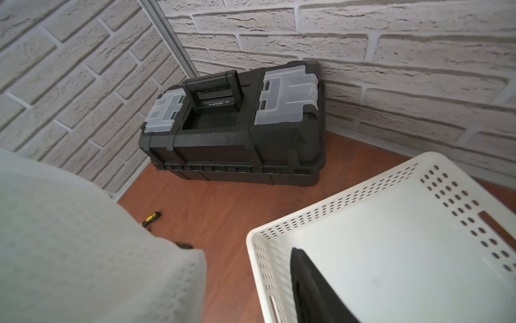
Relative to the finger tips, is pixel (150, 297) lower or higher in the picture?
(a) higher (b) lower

b

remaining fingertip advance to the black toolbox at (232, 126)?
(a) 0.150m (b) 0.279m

b

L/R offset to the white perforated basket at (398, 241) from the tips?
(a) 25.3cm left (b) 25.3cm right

b

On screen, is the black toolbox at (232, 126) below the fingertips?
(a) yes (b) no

b

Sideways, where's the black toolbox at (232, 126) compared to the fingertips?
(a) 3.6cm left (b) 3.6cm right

a

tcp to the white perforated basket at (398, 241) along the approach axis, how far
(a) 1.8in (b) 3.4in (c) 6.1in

c

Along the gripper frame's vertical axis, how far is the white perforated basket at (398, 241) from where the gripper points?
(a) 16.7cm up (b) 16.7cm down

b

